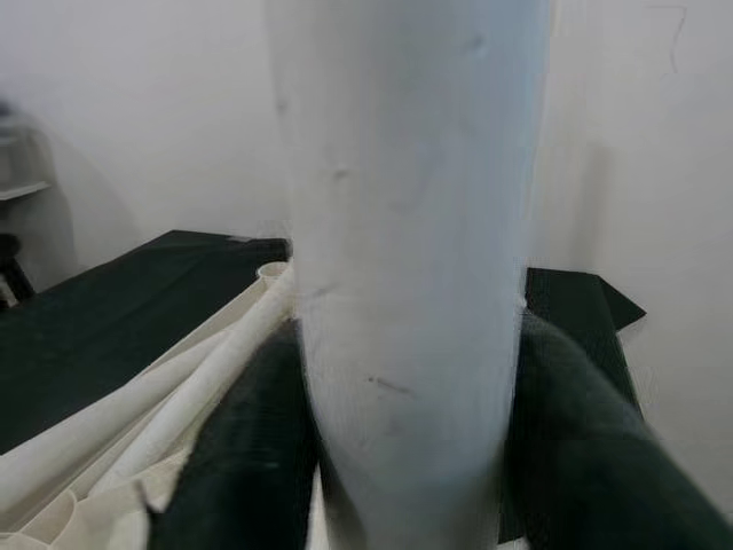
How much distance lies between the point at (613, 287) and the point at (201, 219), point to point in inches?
26.8
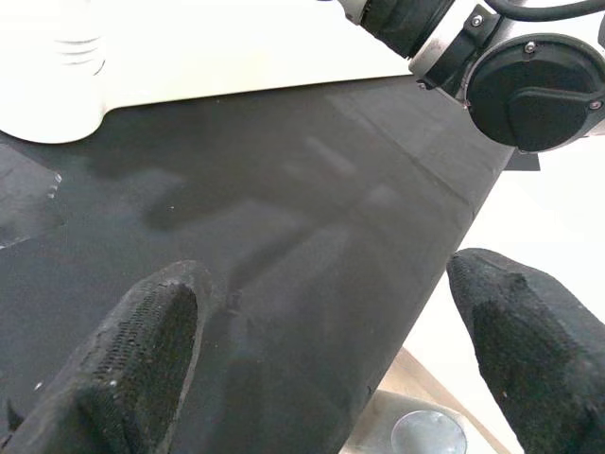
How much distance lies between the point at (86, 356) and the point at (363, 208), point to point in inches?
10.2
